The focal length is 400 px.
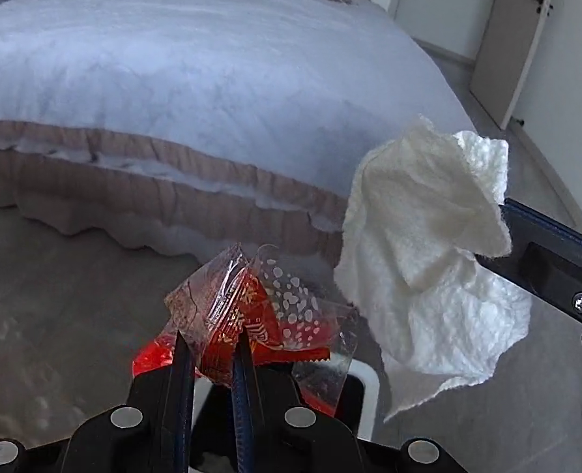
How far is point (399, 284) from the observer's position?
13.0 cm

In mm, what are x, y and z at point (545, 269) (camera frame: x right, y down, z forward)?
(68, 8, 90)

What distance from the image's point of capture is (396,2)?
2.750 metres

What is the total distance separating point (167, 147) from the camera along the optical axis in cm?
68.0

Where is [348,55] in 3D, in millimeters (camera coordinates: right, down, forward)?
(132, -371, 774)

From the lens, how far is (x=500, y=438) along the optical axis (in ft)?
2.516

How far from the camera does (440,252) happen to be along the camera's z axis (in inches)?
4.52

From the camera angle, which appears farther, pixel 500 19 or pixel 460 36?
pixel 460 36

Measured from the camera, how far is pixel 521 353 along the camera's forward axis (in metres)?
0.973

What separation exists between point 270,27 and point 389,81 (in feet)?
1.047

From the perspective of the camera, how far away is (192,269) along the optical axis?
89.2 centimetres

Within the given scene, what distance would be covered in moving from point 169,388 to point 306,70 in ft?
2.104

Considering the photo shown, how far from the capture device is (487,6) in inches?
124.14

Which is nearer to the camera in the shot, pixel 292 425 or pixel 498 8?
pixel 292 425

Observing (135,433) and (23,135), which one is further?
(23,135)

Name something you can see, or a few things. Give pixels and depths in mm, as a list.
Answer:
- white trash bin (362, 389): 454 mm
- lilac cover (174, 57): 616 mm
- tissue (421, 253): 119 mm

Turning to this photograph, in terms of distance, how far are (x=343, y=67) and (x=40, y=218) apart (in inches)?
30.65

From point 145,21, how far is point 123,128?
26.9cm
